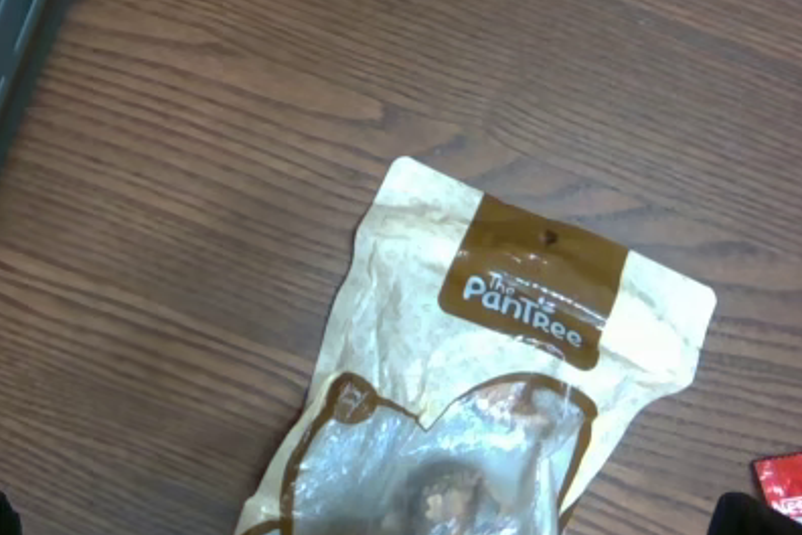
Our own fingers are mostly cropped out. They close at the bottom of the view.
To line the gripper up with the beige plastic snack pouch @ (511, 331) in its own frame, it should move 6.4 cm to the right and 5.9 cm down.
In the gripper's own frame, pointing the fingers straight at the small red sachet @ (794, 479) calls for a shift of 20.1 cm to the right and 13.3 cm down.
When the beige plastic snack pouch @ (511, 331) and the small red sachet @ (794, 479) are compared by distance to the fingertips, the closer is the beige plastic snack pouch.
